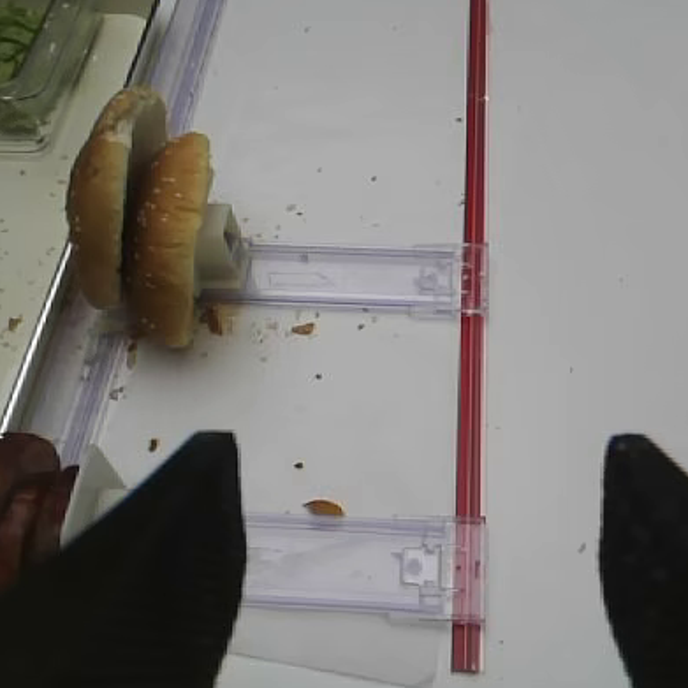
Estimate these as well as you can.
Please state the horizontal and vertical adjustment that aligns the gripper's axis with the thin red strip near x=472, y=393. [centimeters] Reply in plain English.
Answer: To center the thin red strip near x=472, y=393 on the tool axis, the gripper moves 2.3 centimeters to the right and 11.8 centimeters down.
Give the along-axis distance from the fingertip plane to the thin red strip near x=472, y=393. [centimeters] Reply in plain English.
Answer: The remaining forward travel before the fingers are even with the thin red strip near x=472, y=393 is 22.9 centimeters.
